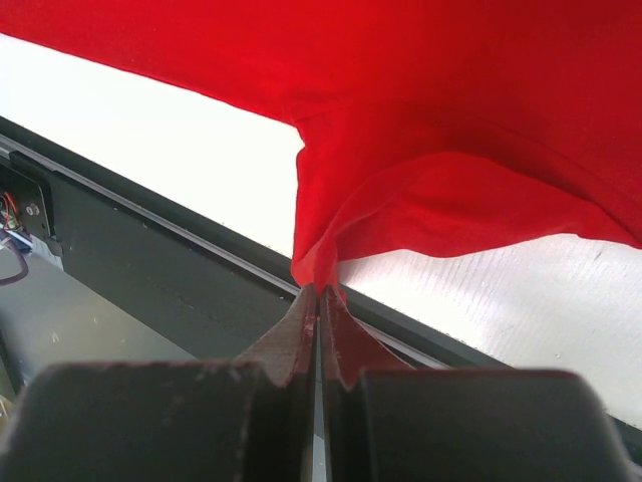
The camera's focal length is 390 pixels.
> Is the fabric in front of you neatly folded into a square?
No, it is spread out unevenly with a bunched-up part.
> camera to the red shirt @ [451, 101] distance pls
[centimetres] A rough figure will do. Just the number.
20
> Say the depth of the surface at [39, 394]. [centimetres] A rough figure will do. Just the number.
3
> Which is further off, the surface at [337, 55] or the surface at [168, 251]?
surface at [168, 251]
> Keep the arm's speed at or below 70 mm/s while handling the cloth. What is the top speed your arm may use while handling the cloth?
My arm may move at up to 70 mm/s.
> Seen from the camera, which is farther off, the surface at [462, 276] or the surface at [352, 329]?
surface at [462, 276]
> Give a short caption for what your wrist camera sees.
Gripper pinching red cloth over a white surface
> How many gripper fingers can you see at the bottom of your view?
Two fingers
